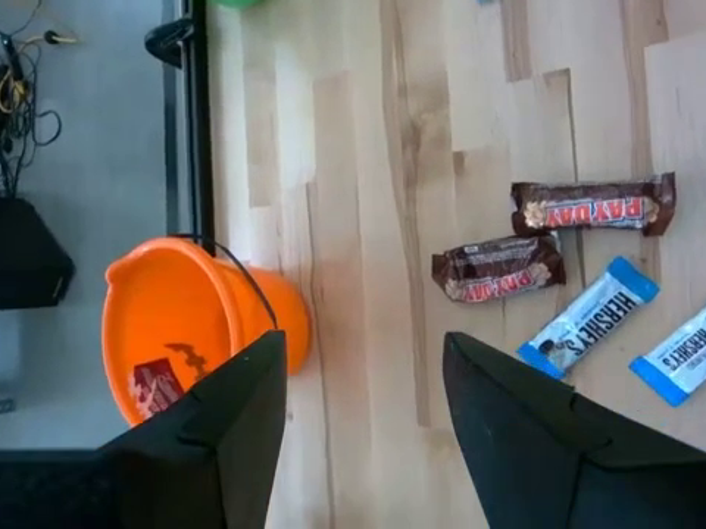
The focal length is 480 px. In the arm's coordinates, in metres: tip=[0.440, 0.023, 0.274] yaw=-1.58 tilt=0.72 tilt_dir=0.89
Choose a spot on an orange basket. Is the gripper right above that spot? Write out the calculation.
Orange basket: at (202, 324)
Where the gripper would land: (556, 320)
Offset right in the image ~ -0.323 m
Offset up in the image ~ -0.009 m
Image right, in the arm's axes = (cos(yaw), sin(yaw)) = (cos(-1.58), sin(-1.58)) = (-0.009, -1.000)
Image up, in the arm's axes = (-sin(yaw), cos(yaw)) = (1.000, -0.009)
Move = offset right * image right + offset up * image up = -0.323 * (-0.009, -1.000) + (-0.009) * (1.000, -0.009) = (-0.006, 0.323) m
New position = tip + move = (0.440, 0.023) + (-0.006, 0.323) = (0.434, 0.346) m
Distance to move = sqrt((-0.006)**2 + 0.323**2) = 0.323 m
Lined up (within 0.02 m)? 0.323 >= 0.02, so no
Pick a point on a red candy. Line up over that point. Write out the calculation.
Red candy: at (155, 388)
Where the gripper would land: (556, 320)
Offset right in the image ~ -0.317 m
Offset up in the image ~ -0.065 m
Image right, in the arm's axes = (cos(yaw), sin(yaw)) = (cos(-1.58), sin(-1.58)) = (-0.009, -1.000)
Image up, in the arm's axes = (-sin(yaw), cos(yaw)) = (1.000, -0.009)
Move = offset right * image right + offset up * image up = -0.317 * (-0.009, -1.000) + (-0.065) * (1.000, -0.009) = (-0.062, 0.318) m
New position = tip + move = (0.440, 0.023) + (-0.062, 0.318) = (0.378, 0.341) m
Distance to move = sqrt((-0.062)**2 + 0.318**2) = 0.324 m
Lined up to begin with (within 0.02 m)? 0.324 >= 0.02, so no
